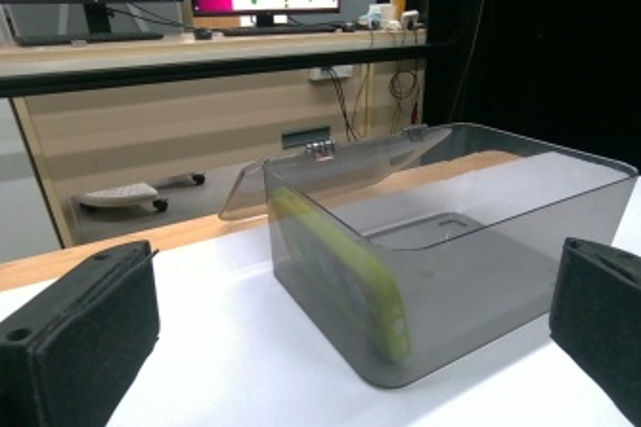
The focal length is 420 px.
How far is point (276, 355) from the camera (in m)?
0.272
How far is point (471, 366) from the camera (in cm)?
26.0
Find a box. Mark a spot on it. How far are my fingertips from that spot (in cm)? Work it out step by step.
Where the fingertips would meet: pixel (347, 253), depth ≈ 11.2 cm
Box: pixel (425, 217), depth ≈ 44.5 cm
Ahead = object depth - fingertip depth = 44.5 - 11.2 = 33.3 cm
Right of the fingertips ≈ 11.6 cm
Down from the fingertips ≈ -1.9 cm
Total distance = √(ahead² + right² + down²) = √(33.3² + 11.6² + (-1.9)²) = 35.3 cm
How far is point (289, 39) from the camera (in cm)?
141.0
